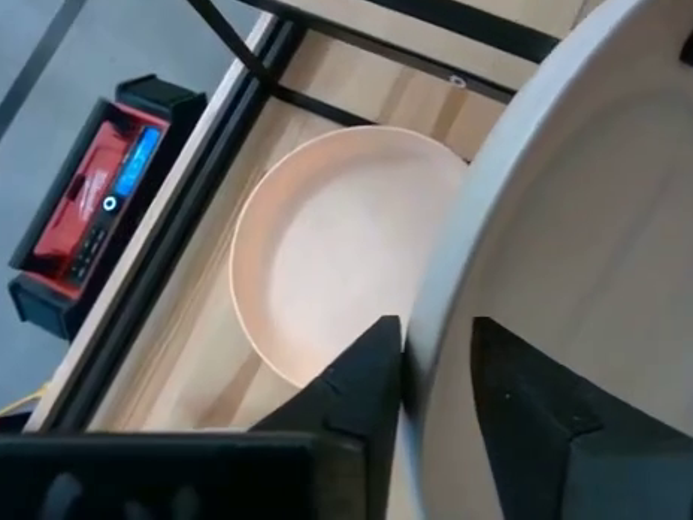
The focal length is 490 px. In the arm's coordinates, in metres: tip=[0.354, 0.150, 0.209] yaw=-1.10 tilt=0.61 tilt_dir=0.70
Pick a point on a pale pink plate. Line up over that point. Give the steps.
Pale pink plate: pixel (329, 251)
Going straight down, the gripper lands at: (443, 339)
Offset right in the picture: about -0.096 m
Offset up in the picture: about 0.078 m
Picture right, in the arm's axes = (cos(yaw), sin(yaw)) = (cos(-1.10), sin(-1.10)) = (0.454, -0.891)
Picture up, in the arm's axes = (-sin(yaw), cos(yaw)) = (0.891, 0.454)
Move = offset right * picture right + offset up * picture up = -0.096 * (0.454, -0.891) + 0.078 * (0.891, 0.454) = (0.026, 0.121) m
Target = tip + move = (0.354, 0.150) + (0.026, 0.121) = (0.380, 0.271) m
Length of the move = sqrt(0.026^2 + 0.121^2) = 0.124 m
Lined up before moving (within 0.02 m)? 0.124 >= 0.02, so no
